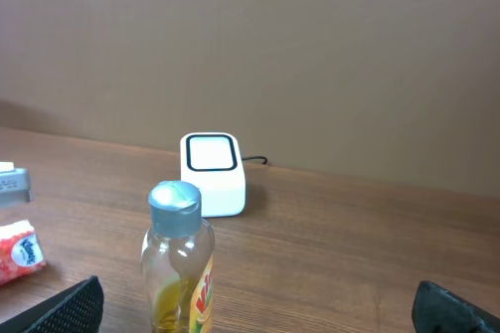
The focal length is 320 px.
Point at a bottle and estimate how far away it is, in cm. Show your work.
Position in the image: (178, 245)
Edge pixels: (142, 270), (211, 269)
Span in pixels = sqrt((211 - 142)^2 + (270 - 269)^2) = 69 px
True span ≈ 4.3 cm
Depth = focal length * true span / span in pixels = 320 * 4.3 / 69 = 19.9 cm
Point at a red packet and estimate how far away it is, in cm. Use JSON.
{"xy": [4, 251], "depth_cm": 31.1}
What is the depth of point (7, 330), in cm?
6.3
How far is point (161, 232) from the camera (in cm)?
19.3
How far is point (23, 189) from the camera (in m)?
0.220
